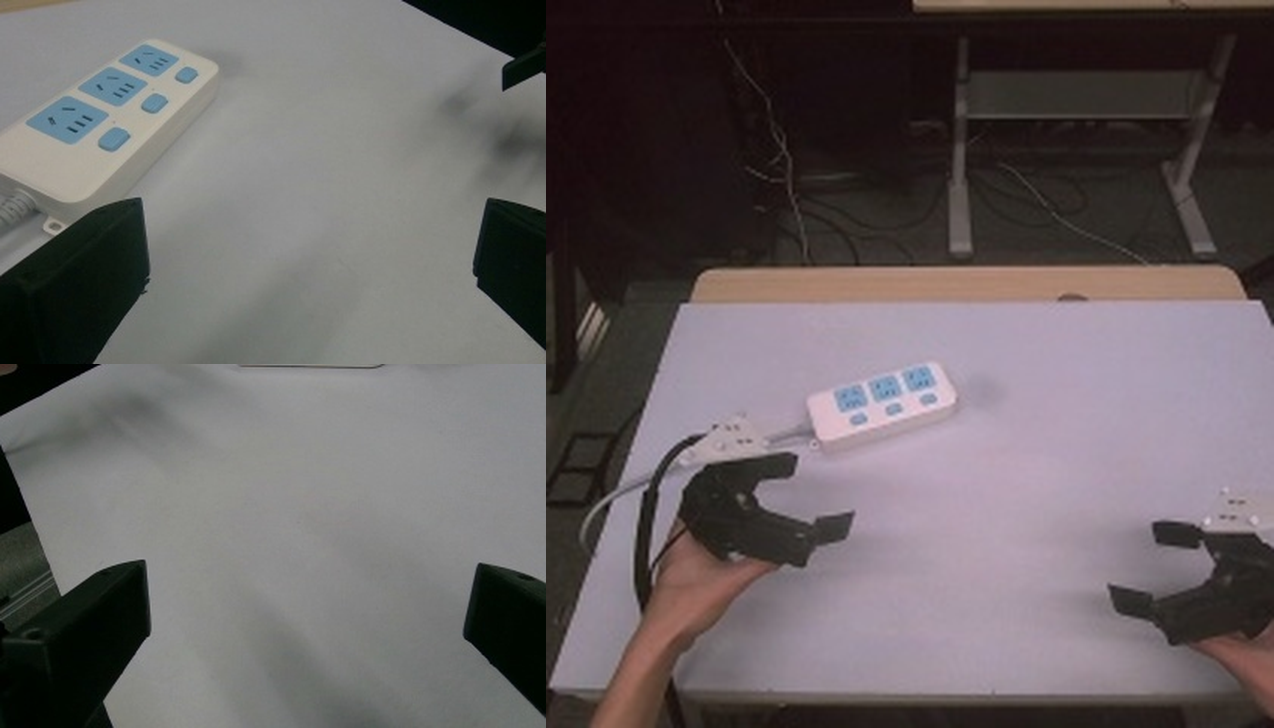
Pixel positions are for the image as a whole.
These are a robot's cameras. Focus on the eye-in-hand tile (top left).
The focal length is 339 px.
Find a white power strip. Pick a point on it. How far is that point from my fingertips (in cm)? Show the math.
Where the fingertips would meet: pixel (308, 209), depth ≈ 11.4 cm
White power strip: pixel (97, 123), depth ≈ 21.1 cm
Ahead = object depth − fingertip depth = 21.1 − 11.4 = 9.7 cm
Right of the fingertips ≈ -12.4 cm
Down from the fingertips ≈ -4.7 cm
Distance = √(ahead² + right² + down²) = √(9.7² + (-12.4)² + (-4.7)²) = 16.4 cm
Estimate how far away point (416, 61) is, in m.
0.422
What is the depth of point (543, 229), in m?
0.069
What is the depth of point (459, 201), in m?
0.285
